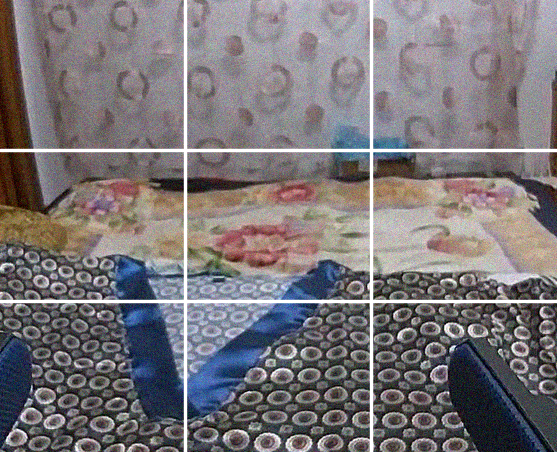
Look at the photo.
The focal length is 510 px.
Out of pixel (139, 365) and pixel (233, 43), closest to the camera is pixel (139, 365).
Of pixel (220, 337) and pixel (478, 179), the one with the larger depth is pixel (478, 179).
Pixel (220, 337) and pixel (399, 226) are 94 cm apart.
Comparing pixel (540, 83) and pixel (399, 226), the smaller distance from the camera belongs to pixel (399, 226).
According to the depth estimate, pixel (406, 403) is 33 cm from the camera.
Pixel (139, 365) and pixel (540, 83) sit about 225 cm from each other.
